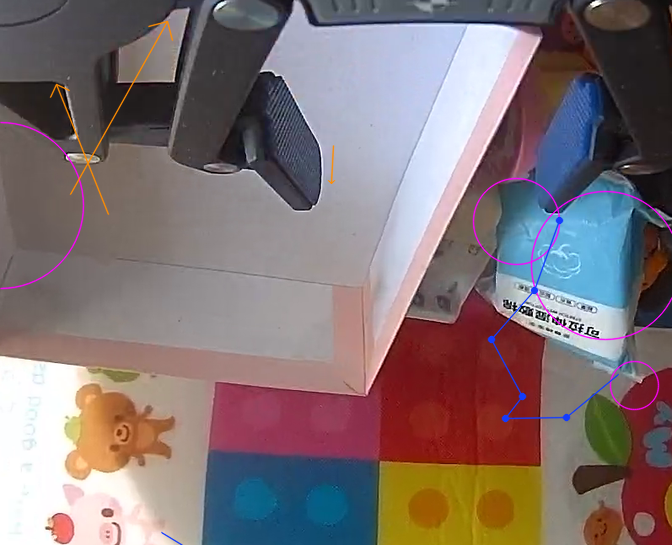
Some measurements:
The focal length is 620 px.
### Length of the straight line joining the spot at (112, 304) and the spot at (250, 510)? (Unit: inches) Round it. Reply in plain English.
I'd say 5 inches.

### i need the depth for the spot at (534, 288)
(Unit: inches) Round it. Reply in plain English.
The camera is 10 inches from the spot at (534, 288).

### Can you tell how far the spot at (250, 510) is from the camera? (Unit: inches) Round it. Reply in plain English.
Approximately 13 inches.

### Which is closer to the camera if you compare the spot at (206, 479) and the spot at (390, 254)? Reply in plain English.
The spot at (390, 254) is the nearer one.

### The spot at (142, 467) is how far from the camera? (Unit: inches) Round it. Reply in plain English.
The spot at (142, 467) sits about 13 inches away.

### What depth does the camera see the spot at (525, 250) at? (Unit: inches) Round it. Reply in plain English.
It's 10 inches away.

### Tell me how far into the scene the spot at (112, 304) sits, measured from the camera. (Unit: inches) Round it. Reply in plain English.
12 inches from the camera.

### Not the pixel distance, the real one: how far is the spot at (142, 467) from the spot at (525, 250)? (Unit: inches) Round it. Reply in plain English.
Straight line: 10 inches.

